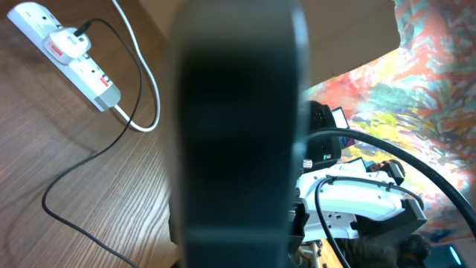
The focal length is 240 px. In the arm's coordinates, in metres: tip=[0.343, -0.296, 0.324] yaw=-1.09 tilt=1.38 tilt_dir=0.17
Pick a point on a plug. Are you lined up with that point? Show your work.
Plug: pixel (67, 45)
Spot straight below the gripper: left of the picture
Error right in the picture ≈ -0.072 m, after correcting for the viewing angle (in raw pixels, the point is right of the landing spot)
Error up in the picture ≈ 0.330 m
Picture right, in the arm's axes = (cos(yaw), sin(yaw)) = (cos(-1.09), sin(-1.09)) = (0.462, -0.887)
Picture up, in the arm's axes = (-sin(yaw), cos(yaw)) = (0.887, 0.462)
Move = error right × picture right + error up × picture up = -0.072 × (0.462, -0.887) + 0.330 × (0.887, 0.462) = (0.259, 0.216) m
Goal = tip + move = (0.343, -0.296) + (0.259, 0.216) = (0.602, -0.080) m
Distance to move = √(0.259² + 0.216²) = 0.337 m
Lined up (within 0.02 m)? 0.337 ≥ 0.02, so no
